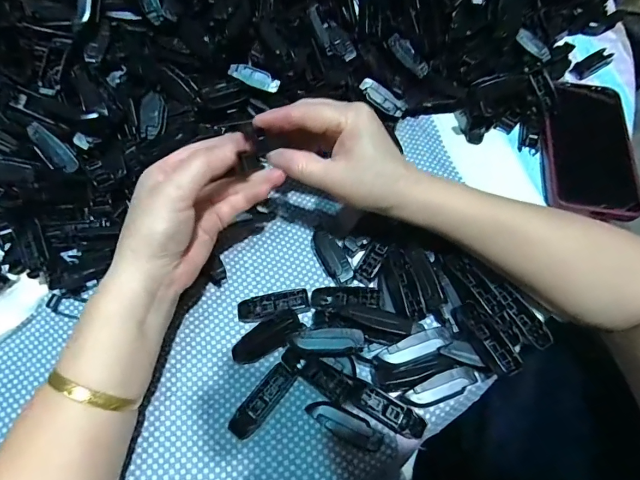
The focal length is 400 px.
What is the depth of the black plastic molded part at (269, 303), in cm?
31.7
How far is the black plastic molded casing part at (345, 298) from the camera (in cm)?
31.3
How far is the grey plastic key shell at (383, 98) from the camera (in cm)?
37.6
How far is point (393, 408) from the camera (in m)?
0.274
